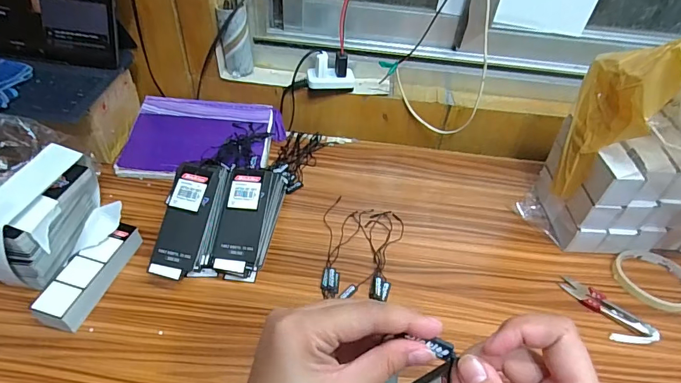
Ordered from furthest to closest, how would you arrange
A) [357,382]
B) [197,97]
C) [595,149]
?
[197,97]
[595,149]
[357,382]

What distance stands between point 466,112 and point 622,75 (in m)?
0.234

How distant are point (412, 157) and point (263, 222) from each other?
285 millimetres

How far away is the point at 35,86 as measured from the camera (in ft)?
1.762

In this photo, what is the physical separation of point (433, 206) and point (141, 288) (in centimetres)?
38.1

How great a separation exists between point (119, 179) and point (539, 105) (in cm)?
64.2

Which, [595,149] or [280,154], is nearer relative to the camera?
[595,149]

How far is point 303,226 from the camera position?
0.545 meters

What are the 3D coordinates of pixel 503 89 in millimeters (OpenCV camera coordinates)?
(268, -168, 686)

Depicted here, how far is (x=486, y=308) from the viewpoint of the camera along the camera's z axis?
474 mm

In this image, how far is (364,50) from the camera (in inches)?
26.14

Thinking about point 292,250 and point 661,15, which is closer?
point 292,250

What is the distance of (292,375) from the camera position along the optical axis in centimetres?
19.4

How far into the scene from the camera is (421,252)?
20.65 inches

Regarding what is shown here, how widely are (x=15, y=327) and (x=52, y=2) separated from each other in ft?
1.326

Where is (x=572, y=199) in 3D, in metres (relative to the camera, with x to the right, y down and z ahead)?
(0.288, 0.010, 0.519)

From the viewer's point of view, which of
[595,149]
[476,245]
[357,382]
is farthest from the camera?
[476,245]

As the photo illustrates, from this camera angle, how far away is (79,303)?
0.421 metres

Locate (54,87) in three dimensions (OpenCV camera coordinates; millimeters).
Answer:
(-374, -136, 544)

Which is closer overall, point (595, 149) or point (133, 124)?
point (595, 149)

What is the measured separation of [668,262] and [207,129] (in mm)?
655

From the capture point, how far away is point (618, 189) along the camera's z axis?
462 mm

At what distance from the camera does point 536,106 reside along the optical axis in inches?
26.20
